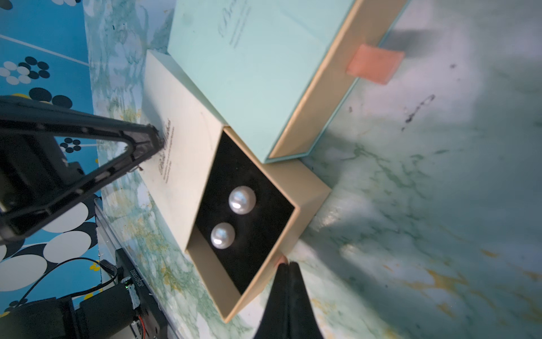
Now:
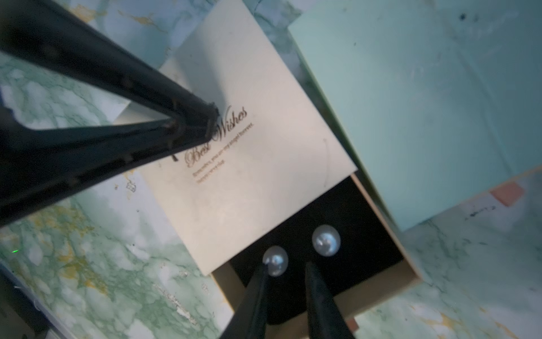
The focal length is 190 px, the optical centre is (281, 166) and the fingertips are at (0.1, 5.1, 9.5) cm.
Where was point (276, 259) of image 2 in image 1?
[220, 233]
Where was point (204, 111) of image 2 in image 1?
[142, 131]
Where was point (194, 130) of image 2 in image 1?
[141, 145]
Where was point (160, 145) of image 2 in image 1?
[124, 161]
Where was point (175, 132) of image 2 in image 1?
[129, 151]
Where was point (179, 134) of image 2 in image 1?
[131, 151]
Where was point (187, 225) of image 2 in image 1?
[168, 216]
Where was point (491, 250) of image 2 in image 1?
[455, 158]
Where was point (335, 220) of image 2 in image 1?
[241, 176]
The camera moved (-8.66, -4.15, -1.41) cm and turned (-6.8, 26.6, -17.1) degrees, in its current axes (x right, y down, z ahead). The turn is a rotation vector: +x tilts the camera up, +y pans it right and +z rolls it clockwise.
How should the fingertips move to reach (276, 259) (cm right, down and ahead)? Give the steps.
In image 1: (220, 233)
Lens distortion: small
Without the rotation = (220, 233) rotated by (6.8, -26.6, 17.1) degrees = (79, 184)
Shift in x = 79 - 276 = -197 px
Pixels from centre = 79 - 281 = -202 px
Depth = (focal length · move right - pixels from centre · move ahead) / shift = (190 · (-8.66) - (-202) · (-1.41)) / (-197) = (-1645.4 - 284.82) / (-197) = -1930.22 / (-197) = 9.8 cm
Right of the camera ≈ -0.2 cm
Down from the camera ≈ 4.5 cm
Offset = (right, down, depth) - fingertips = (-0.2, 4.5, 9.8) - (0.1, 5.1, 9.5) = (-0.3, -0.6, 0.3) cm
Would the fingertips close on that exact spot? maybe
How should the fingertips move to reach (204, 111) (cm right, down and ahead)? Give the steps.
In image 1: (142, 131)
Lens distortion: small
Without the rotation = (142, 131) rotated by (6.8, -26.6, 17.1) degrees = (-63, -23)
Shift in x = -63 - 204 = -267 px
Pixels from centre = -63 - 281 = -344 px
Depth = (focal length · move right - pixels from centre · move ahead) / shift = (190 · (-8.66) - (-344) · (-1.41)) / (-267) = (-1645.4 - 485.04) / (-267) = -2130.44 / (-267) = 8.0 cm
Right of the camera = (x - centre x) · depth / focal length = (204 - 281) · 8.0 / 190 = -3.2 cm
Down from the camera = (y - centre y) · depth / focal length = (111 - 166) · 8.0 / 190 = -2.3 cm
Offset = (right, down, depth) - fingertips = (-3.2, -2.3, 8.0) - (0.1, 5.1, 9.5) = (-3.3, -7.4, -1.5) cm
Would the fingertips close on that exact spot? no
